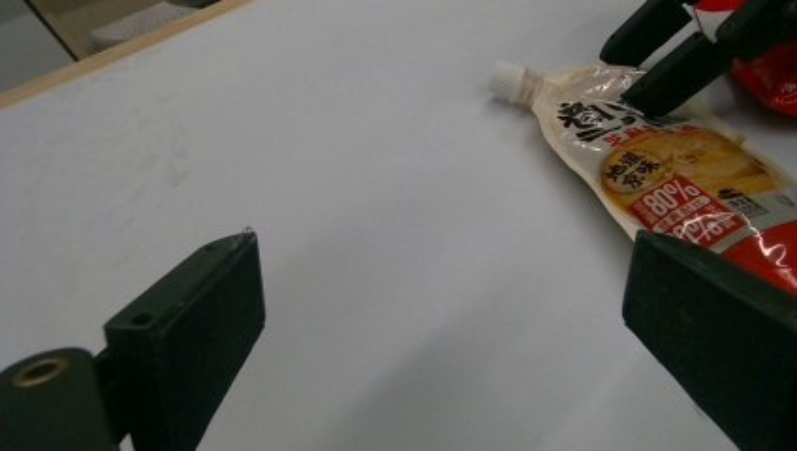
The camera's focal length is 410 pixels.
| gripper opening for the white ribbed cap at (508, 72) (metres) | 0.018 |
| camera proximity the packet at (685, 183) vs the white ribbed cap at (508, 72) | packet |
